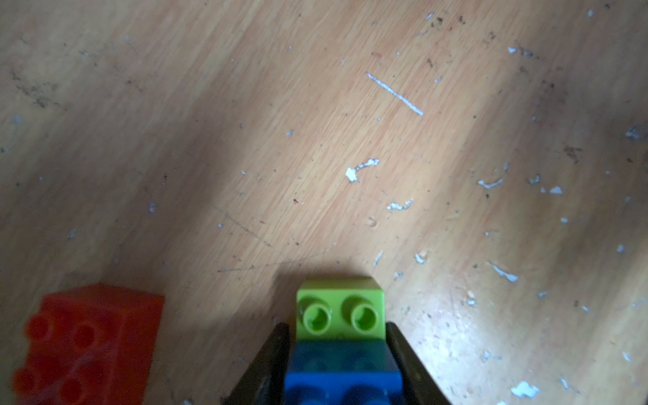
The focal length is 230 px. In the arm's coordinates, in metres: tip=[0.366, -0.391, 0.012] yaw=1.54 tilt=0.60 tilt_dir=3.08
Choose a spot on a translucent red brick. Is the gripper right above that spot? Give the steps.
Translucent red brick: at (88, 347)
Where the gripper would land: (331, 333)
Offset right in the picture ≈ -0.083 m
Offset up in the picture ≈ 0.002 m
Picture right, in the arm's axes = (cos(yaw), sin(yaw)) = (cos(1.54), sin(1.54)) = (0.031, 1.000)
Picture up, in the arm's axes = (-sin(yaw), cos(yaw)) = (-1.000, 0.031)
Move = offset right · picture right + offset up · picture up = -0.083 · (0.031, 1.000) + 0.002 · (-1.000, 0.031) = (-0.005, -0.083) m
Goal = tip + move = (0.366, -0.391) + (-0.005, -0.083) = (0.361, -0.474) m
Length of the move = √((-0.005)² + (-0.083)²) = 0.083 m
Lined up (within 0.02 m)? 0.083 ≥ 0.02, so no
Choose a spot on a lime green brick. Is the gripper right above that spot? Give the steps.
Lime green brick: at (340, 312)
Where the gripper would land: (331, 333)
Offset right in the picture ≈ 0.003 m
Offset up in the picture ≈ 0.013 m
Picture right, in the arm's axes = (cos(yaw), sin(yaw)) = (cos(1.54), sin(1.54)) = (0.031, 1.000)
Picture up, in the arm's axes = (-sin(yaw), cos(yaw)) = (-1.000, 0.031)
Move = offset right · picture right + offset up · picture up = 0.003 · (0.031, 1.000) + 0.013 · (-1.000, 0.031) = (-0.013, 0.003) m
Goal = tip + move = (0.366, -0.391) + (-0.013, 0.003) = (0.353, -0.388) m
Length of the move = √((-0.013)² + 0.003²) = 0.013 m
Lined up (within 0.02 m)? 0.013 < 0.02, so yes
